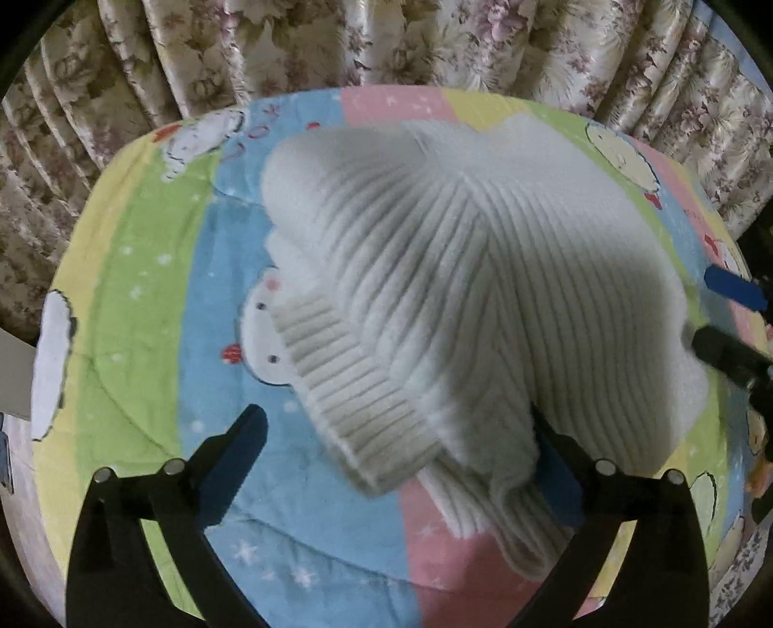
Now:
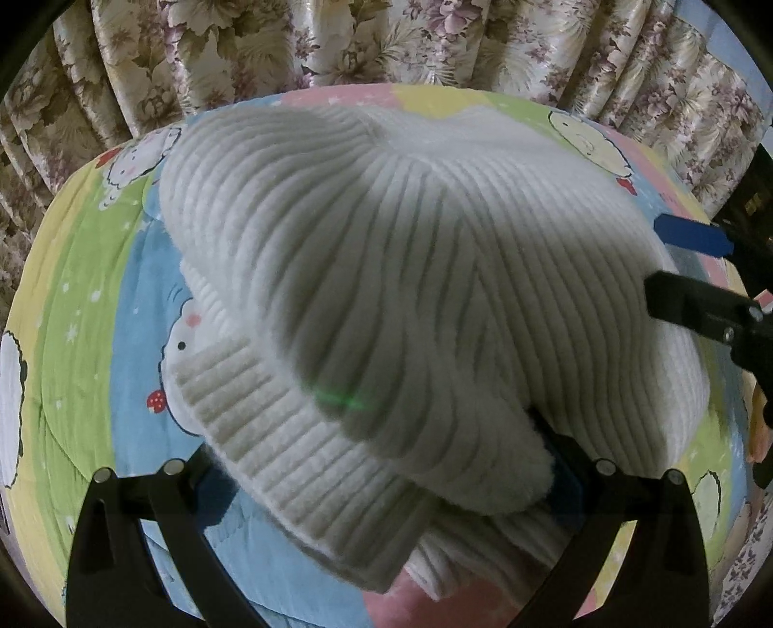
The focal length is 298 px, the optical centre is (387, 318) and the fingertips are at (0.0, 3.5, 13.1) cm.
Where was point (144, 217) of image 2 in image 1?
[214, 191]
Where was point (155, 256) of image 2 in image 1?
[231, 228]
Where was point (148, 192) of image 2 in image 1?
[216, 169]
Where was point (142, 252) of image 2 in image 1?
[216, 224]
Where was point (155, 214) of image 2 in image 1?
[227, 190]
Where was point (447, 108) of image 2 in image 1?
[491, 117]
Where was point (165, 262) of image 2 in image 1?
[242, 234]
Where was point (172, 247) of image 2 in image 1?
[249, 222]
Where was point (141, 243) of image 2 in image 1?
[214, 215]
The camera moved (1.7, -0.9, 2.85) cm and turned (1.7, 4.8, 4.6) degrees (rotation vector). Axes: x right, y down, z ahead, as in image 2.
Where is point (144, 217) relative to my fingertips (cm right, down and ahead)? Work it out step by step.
In image 1: (214, 191)
Lens distortion: too large to triangulate
Depth ≈ 15.1 cm
Right of the camera ≈ -17.5 cm
Down from the camera ≈ -7.3 cm
From the fingertips = (right, down, depth) - fingertips = (-17.5, -7.3, 15.1) - (0.0, 3.5, 13.1) = (-17.5, -10.8, 2.0) cm
Between the fingers? no
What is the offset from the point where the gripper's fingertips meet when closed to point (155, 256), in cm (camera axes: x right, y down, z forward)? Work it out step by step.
In image 1: (231, 228)
Lens distortion: too large to triangulate
Depth ≈ 13.8 cm
Right of the camera ≈ -14.1 cm
Down from the camera ≈ -3.8 cm
From the fingertips = (right, down, depth) - fingertips = (-14.1, -3.8, 13.8) - (0.0, 3.5, 13.1) = (-14.1, -7.3, 0.7) cm
Between the fingers? no
